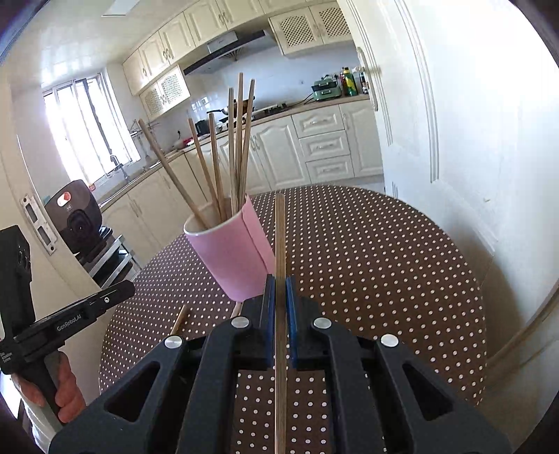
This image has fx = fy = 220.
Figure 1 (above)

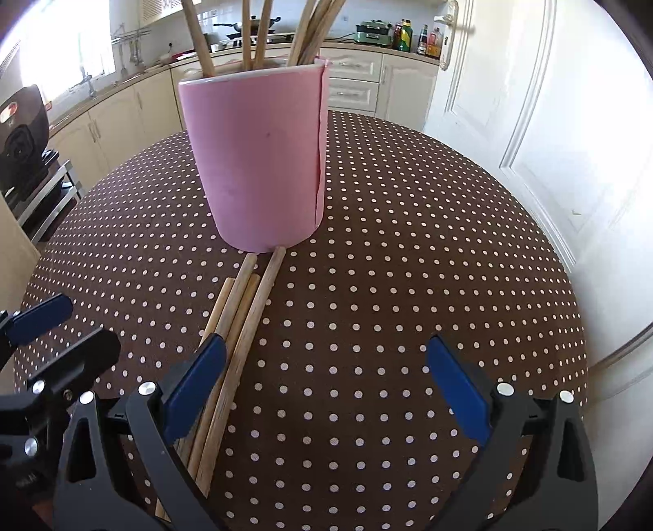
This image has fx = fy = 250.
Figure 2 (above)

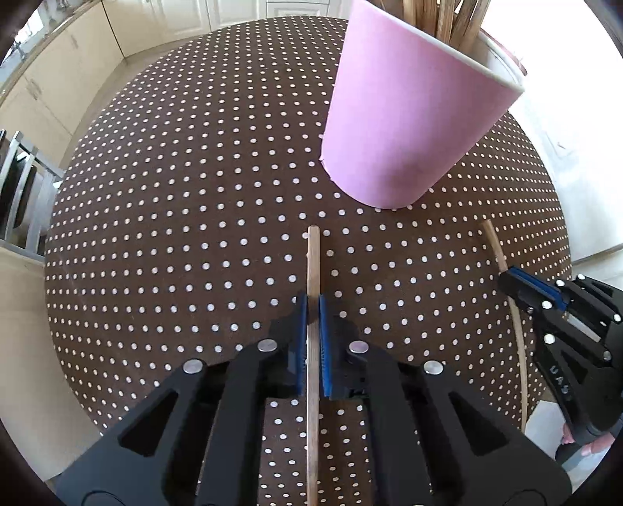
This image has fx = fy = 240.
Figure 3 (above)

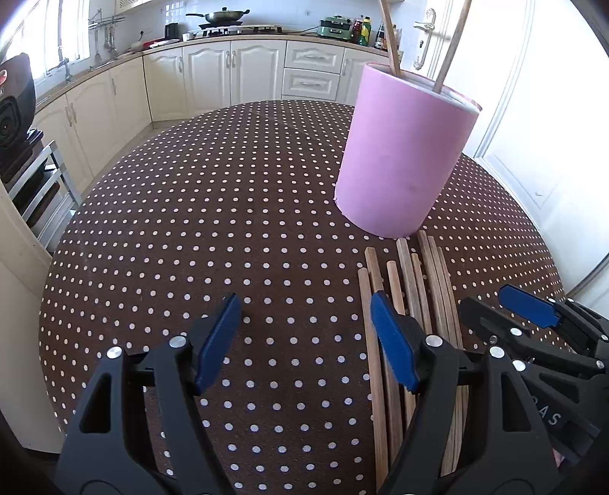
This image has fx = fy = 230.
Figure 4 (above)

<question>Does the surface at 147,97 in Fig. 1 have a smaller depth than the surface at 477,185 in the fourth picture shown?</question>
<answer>no</answer>
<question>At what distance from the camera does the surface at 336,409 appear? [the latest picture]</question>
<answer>about 0.089 m</answer>
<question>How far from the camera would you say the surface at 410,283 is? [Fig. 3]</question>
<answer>about 0.138 m</answer>
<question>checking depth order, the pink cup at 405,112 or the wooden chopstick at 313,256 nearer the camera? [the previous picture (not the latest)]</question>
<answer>the pink cup</answer>
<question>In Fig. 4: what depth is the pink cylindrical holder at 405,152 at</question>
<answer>about 0.113 m</answer>
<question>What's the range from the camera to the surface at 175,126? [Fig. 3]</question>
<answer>about 0.148 m</answer>
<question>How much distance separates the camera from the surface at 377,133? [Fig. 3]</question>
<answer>about 0.098 m</answer>
